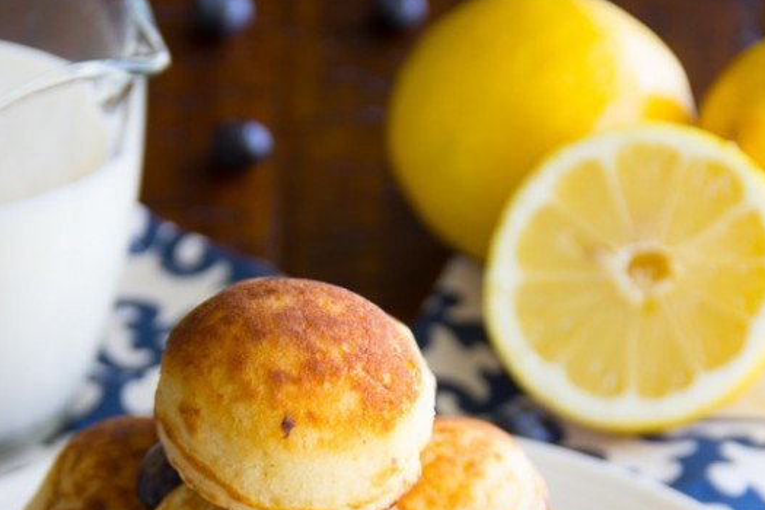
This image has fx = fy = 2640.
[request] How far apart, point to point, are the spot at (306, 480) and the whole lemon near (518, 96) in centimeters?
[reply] 23.8 cm
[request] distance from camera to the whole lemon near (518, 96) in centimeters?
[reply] 60.7 cm
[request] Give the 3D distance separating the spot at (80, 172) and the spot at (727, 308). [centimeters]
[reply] 14.2 cm
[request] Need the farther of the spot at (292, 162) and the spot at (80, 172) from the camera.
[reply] the spot at (292, 162)
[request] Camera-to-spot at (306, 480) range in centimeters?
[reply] 39.3 cm
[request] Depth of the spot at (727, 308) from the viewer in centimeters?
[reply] 57.3 cm
